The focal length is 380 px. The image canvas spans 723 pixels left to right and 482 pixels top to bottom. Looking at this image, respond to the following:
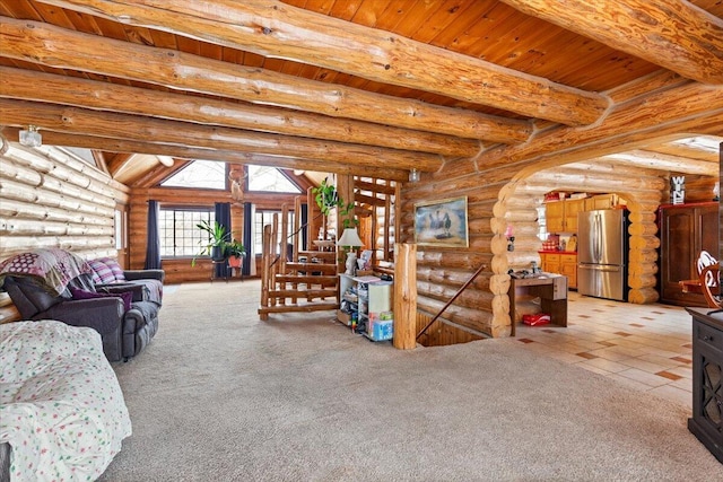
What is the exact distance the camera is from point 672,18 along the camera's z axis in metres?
2.05

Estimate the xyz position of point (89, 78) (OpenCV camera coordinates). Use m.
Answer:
(-2.31, -1.38, 3.19)

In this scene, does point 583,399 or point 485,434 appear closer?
point 485,434

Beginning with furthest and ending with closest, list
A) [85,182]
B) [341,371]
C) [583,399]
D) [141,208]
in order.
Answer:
[141,208] → [85,182] → [341,371] → [583,399]

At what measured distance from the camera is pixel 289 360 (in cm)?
389

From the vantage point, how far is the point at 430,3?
2184 millimetres

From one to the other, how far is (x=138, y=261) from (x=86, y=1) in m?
9.86

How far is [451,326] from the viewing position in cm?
555

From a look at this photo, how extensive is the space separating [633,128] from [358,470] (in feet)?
11.2

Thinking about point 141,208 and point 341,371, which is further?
point 141,208

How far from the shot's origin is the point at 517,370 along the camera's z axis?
3561 millimetres

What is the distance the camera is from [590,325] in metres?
5.46

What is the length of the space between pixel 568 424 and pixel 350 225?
16.2 feet

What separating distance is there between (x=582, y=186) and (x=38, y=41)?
7.44 m

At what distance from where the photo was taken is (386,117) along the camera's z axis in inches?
140

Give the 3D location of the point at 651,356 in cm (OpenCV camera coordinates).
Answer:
(315, 125, 408)

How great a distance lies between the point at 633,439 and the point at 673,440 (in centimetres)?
25

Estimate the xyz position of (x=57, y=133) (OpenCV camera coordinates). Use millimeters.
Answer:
(-3660, -1290, 4512)

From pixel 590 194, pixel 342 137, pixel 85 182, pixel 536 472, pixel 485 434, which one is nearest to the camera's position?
pixel 536 472

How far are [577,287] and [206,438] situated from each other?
821cm

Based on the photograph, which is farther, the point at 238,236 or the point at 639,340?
the point at 238,236

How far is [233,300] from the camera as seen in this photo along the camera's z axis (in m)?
7.59

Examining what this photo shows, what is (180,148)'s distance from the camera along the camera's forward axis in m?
5.11
